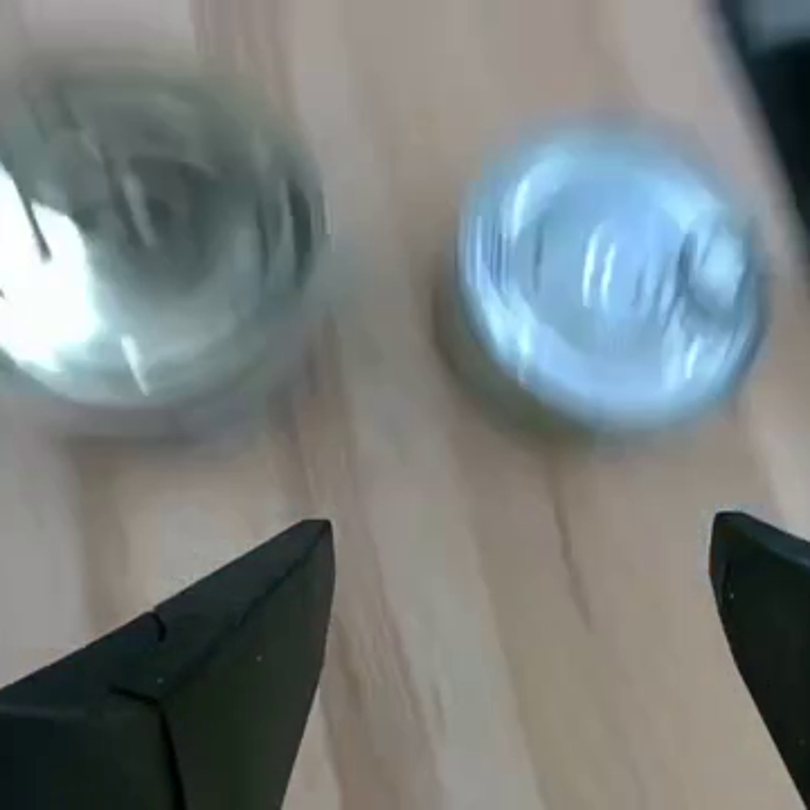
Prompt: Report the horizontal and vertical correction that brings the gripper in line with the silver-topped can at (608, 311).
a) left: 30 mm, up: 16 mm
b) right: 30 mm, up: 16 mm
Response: b

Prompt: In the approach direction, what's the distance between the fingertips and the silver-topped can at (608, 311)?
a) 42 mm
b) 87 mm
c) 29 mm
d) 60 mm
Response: b

